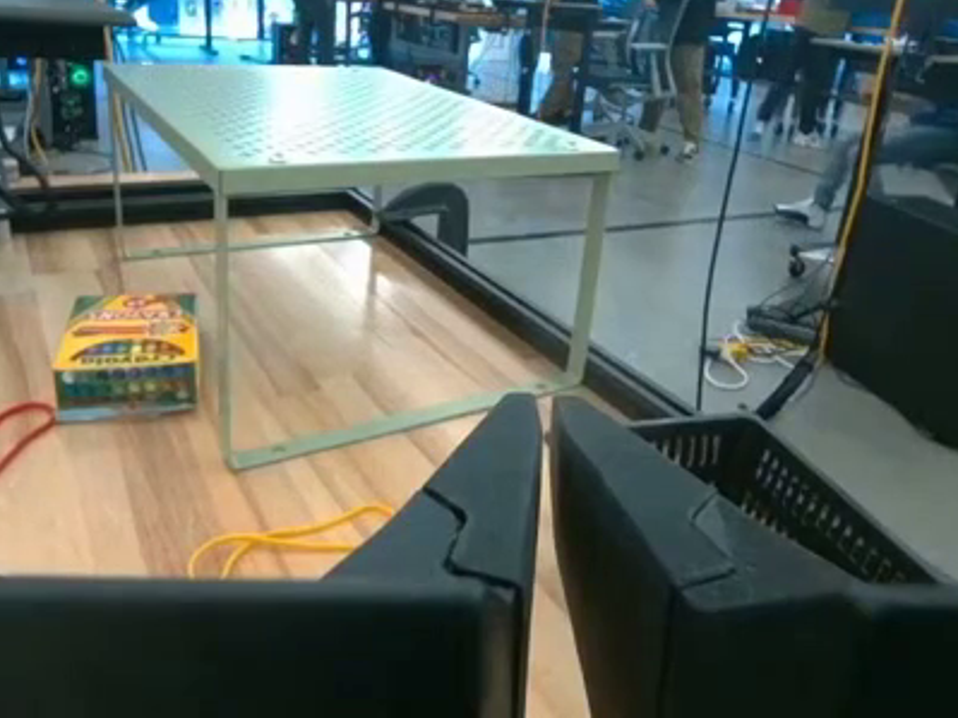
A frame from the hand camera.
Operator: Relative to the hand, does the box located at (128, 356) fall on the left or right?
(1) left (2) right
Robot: 1
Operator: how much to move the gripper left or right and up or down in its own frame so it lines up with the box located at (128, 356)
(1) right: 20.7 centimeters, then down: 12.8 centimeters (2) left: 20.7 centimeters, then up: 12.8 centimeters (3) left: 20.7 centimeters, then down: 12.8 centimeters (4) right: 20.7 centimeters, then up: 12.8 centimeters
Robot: 3
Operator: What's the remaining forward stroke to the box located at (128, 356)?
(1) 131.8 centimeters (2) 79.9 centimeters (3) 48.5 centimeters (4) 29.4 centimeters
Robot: 4
